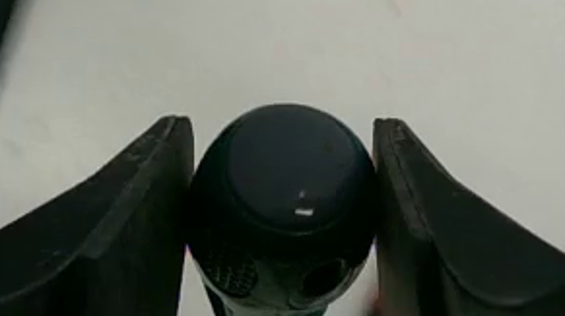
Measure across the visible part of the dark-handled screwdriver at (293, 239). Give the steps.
True span ≈ 3.9 cm
Edge pixels: (245, 114), (323, 315)
Span in pixels = √((323 − 245)² + (315 − 114)²) = 216 px
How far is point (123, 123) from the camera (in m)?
0.351
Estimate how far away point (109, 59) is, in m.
0.349
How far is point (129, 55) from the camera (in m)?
0.355
